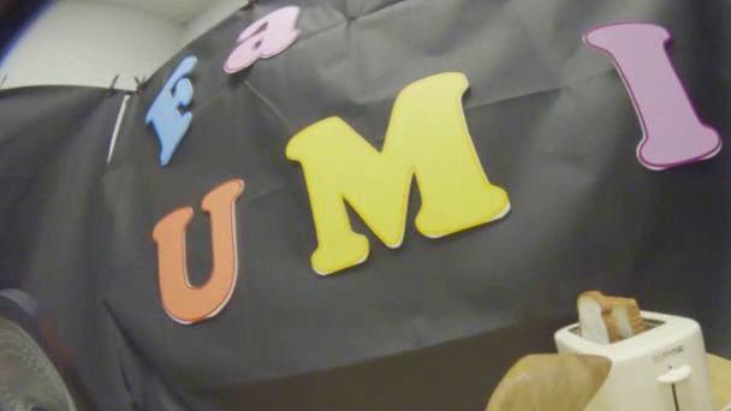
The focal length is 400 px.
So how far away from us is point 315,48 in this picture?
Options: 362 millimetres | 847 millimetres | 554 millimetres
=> 847 millimetres
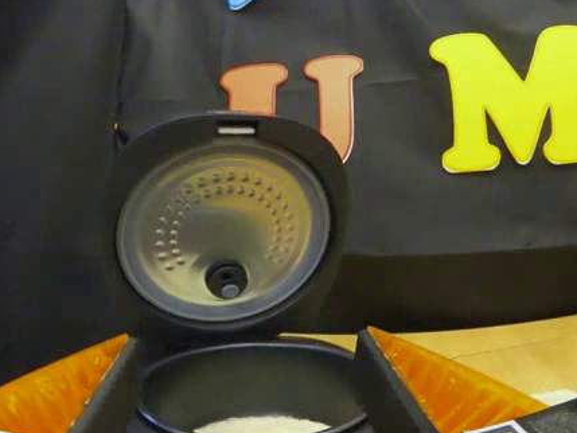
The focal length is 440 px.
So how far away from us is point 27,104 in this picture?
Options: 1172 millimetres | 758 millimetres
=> 758 millimetres
